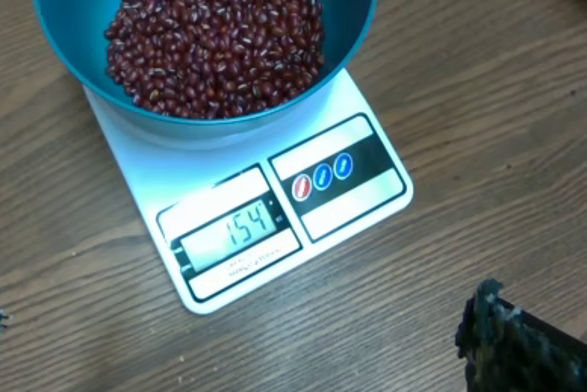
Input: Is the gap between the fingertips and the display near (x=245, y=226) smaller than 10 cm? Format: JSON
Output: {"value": false}
